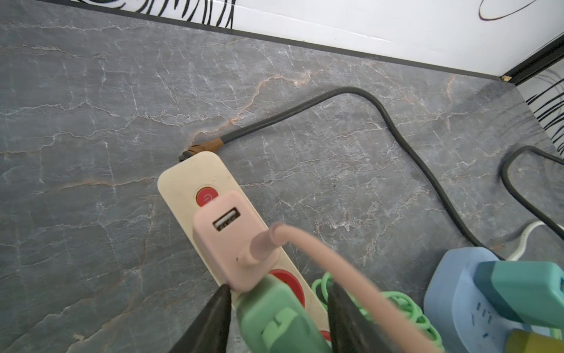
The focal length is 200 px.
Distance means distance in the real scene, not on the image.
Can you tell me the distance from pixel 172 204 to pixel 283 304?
91 mm

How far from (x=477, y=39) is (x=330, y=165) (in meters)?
0.401

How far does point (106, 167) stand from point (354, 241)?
219 millimetres

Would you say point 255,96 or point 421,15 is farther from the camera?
point 421,15

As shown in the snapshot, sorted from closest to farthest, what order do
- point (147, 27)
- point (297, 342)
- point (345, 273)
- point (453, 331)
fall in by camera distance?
1. point (345, 273)
2. point (297, 342)
3. point (453, 331)
4. point (147, 27)

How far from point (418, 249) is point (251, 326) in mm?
202

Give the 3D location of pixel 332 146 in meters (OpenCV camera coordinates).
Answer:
(0.059, -0.034, 0.223)

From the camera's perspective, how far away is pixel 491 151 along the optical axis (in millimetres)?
307

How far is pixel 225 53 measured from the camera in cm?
22.6

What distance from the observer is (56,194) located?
0.138 metres

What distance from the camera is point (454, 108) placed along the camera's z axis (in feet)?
1.053

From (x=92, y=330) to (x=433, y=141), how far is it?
39.0 cm

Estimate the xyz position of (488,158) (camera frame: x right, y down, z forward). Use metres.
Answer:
(0.319, -0.030, 0.300)

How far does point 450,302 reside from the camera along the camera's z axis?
0.541 ft

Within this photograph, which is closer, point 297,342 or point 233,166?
point 297,342

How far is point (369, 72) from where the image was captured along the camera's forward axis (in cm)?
29.0

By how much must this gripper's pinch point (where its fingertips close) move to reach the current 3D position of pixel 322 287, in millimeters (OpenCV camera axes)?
(35, 33, 66)

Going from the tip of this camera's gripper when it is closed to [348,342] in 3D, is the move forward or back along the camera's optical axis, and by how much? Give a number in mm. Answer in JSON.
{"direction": "back", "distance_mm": 28}

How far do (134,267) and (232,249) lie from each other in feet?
0.314

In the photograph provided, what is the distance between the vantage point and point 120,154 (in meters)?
0.159

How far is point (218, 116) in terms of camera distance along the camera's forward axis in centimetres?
19.5

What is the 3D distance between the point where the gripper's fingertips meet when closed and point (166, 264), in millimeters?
95

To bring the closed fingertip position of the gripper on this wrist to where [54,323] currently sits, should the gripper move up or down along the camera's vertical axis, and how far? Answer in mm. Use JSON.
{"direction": "down", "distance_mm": 30}

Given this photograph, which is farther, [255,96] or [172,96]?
[255,96]

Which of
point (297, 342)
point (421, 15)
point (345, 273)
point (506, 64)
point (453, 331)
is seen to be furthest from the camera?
point (506, 64)

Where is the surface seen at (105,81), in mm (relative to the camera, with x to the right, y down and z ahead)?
(-156, -82, 176)

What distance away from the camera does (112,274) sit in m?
0.132
